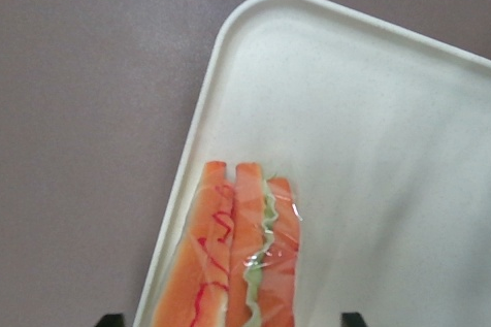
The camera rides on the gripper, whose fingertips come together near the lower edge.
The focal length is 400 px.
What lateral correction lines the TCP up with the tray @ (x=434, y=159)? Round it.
Roughly 10 cm to the right.

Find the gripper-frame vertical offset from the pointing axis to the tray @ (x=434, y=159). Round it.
Move the gripper 6 cm up.

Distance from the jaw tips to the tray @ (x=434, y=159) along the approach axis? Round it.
The tray @ (x=434, y=159) is 6 cm ahead.

